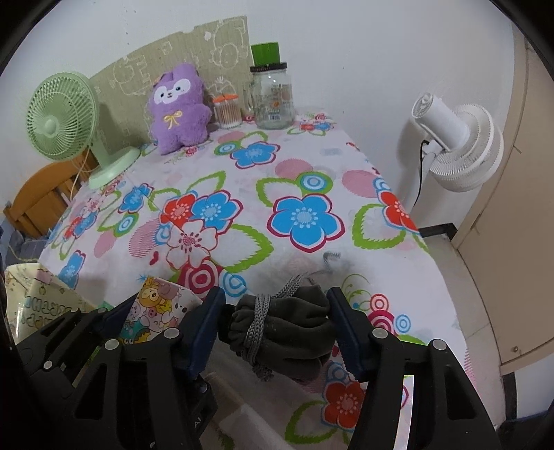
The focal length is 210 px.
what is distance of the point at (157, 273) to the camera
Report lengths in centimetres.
20.6 centimetres
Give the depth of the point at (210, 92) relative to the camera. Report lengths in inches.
17.2 inches
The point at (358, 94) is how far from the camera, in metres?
0.464 metres
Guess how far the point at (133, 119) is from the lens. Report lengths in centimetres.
44.2 centimetres
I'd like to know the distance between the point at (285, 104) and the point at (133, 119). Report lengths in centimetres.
43.8 centimetres
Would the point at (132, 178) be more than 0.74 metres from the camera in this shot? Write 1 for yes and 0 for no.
0
